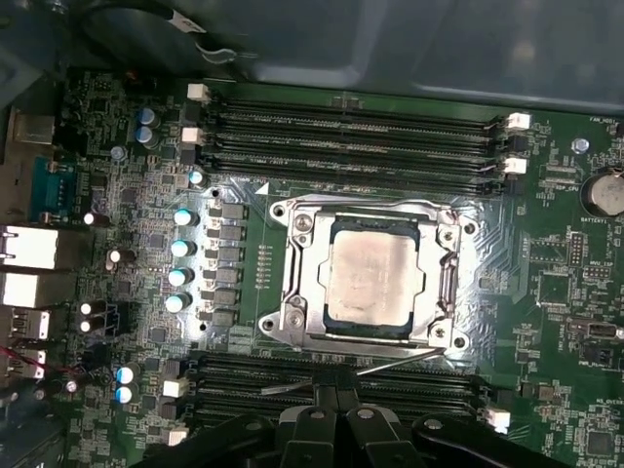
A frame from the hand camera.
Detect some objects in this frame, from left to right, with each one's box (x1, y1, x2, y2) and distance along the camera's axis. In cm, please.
green motherboard: [32, 70, 624, 468]; 18.4 cm
blue cylindrical capacitor: [136, 126, 160, 149]; 18.4 cm
blue cylindrical capacitor: [137, 107, 160, 128]; 18.4 cm
black RAM slot: [190, 351, 488, 392]; 18.8 cm
black RAM slot: [192, 371, 474, 402]; 18.7 cm
black RAM slot: [192, 364, 479, 396]; 18.8 cm
black RAM slot: [193, 392, 476, 426]; 18.6 cm
black RAM slot: [209, 159, 502, 196]; 18.9 cm
black RAM slot: [211, 145, 502, 180]; 18.9 cm
black RAM slot: [214, 141, 498, 176]; 18.8 cm
black RAM slot: [215, 131, 490, 158]; 19.1 cm
black RAM slot: [217, 113, 490, 145]; 18.9 cm
black RAM slot: [223, 99, 493, 136]; 18.9 cm
silver CPU processor: [259, 195, 476, 357]; 18.3 cm

